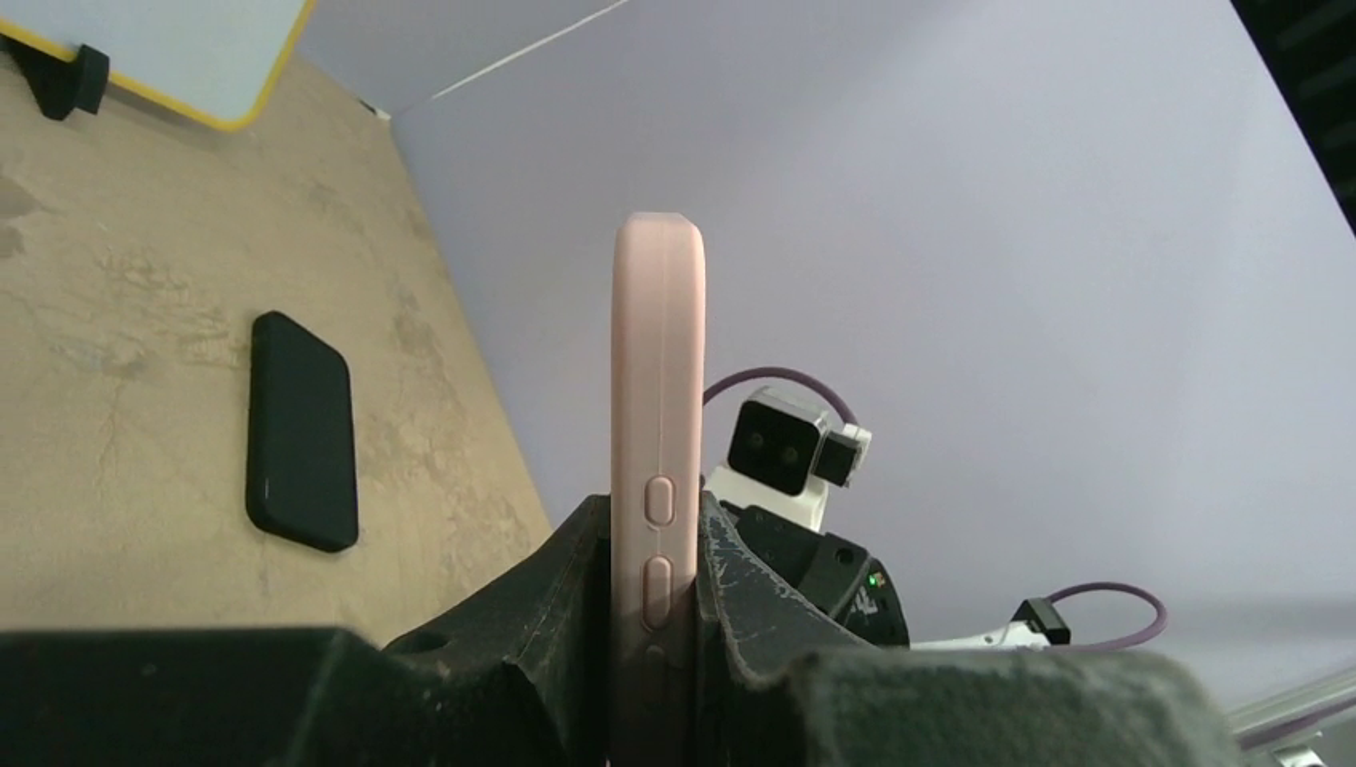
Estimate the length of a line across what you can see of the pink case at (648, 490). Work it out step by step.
True size ≈ 1.2 cm
Endpoints: (611, 490), (699, 491)
Size in pixels = √((699 − 611)² + (491 − 490)²) = 88 px
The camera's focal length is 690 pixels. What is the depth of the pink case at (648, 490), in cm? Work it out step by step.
Depth = focal length × true size ÷ size in pixels = 690 × 1.2 ÷ 88 = 9.4 cm
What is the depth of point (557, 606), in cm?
8.4
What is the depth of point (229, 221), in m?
0.444
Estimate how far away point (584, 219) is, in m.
0.816
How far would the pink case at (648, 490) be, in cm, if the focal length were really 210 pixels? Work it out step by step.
Depth = focal length × true size ÷ size in pixels = 210 × 1.2 ÷ 88 = 2.9 cm
